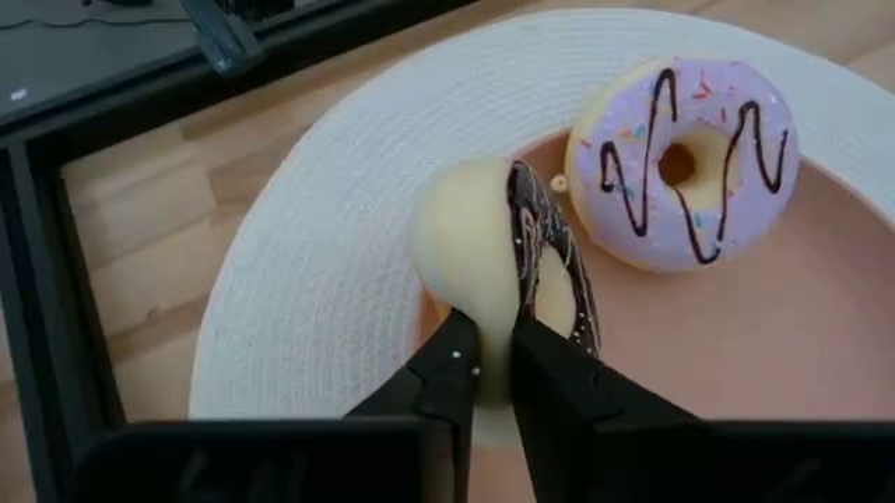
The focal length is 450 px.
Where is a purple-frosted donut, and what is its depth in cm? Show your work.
Position in the image: (681, 159)
Endpoints: (574, 199), (793, 126)
Size in pixels = sqrt((793 - 574)^2 + (199 - 126)^2) = 231 px
Real size ≈ 8.2 cm
Depth = focal length * real size / size in pixels = 450 * 8.2 / 231 = 16.0 cm
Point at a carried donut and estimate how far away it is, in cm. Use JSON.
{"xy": [498, 266], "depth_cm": 9.8}
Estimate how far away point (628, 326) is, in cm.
18.1
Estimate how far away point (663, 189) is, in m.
0.165
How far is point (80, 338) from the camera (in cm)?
17.9
